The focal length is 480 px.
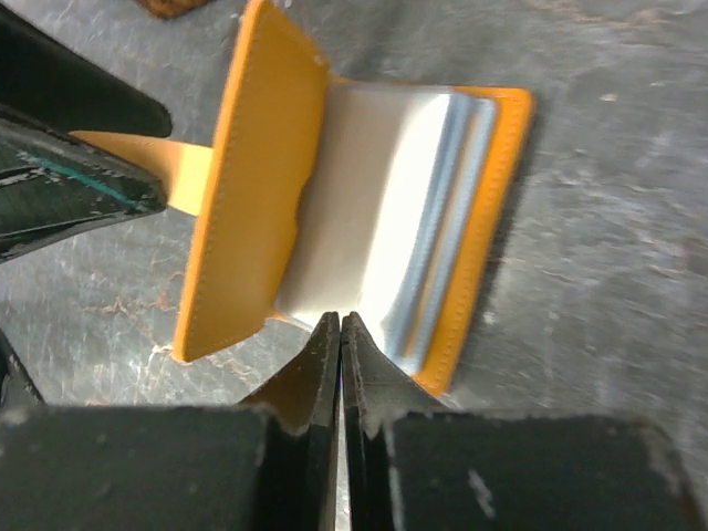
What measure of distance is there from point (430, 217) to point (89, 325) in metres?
0.252

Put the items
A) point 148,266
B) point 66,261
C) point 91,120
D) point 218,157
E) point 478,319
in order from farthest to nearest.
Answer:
point 66,261 > point 148,266 > point 91,120 > point 478,319 > point 218,157

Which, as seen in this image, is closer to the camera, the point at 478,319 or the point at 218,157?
the point at 218,157

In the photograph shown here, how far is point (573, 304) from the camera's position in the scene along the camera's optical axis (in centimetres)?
14.4

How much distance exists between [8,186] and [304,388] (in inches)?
4.64

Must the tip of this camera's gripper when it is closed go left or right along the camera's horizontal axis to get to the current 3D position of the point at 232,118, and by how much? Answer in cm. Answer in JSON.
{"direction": "left", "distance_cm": 2.9}

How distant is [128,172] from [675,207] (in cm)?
16.1

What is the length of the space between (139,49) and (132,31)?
17mm

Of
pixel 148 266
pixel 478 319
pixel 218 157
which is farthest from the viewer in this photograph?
pixel 148 266

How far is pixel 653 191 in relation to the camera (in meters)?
0.134

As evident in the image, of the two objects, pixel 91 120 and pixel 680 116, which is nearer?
pixel 680 116

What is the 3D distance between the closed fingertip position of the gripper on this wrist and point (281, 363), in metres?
0.071

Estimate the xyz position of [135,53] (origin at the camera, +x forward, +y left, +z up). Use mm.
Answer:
(288, 133, 129)

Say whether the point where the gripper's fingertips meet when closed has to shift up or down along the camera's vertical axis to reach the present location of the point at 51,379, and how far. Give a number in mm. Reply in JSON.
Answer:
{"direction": "down", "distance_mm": 64}

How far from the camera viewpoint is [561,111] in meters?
0.149

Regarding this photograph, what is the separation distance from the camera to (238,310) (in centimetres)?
15.5

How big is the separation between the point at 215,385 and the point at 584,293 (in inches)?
6.76

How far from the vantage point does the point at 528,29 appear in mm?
155

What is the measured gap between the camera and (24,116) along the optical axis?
13.6 centimetres

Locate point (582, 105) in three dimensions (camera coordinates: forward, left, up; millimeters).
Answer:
(145, -69, 48)

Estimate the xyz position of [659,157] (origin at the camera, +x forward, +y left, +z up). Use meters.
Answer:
(0.134, -0.085, 0.030)

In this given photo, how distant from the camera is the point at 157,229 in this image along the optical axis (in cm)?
26.6

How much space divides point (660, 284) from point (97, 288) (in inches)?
11.80

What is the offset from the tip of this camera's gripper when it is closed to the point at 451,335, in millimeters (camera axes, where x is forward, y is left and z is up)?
(9, -36, -6)

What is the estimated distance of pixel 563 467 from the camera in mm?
31

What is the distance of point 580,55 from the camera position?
0.479 feet

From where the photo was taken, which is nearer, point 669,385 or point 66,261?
point 669,385
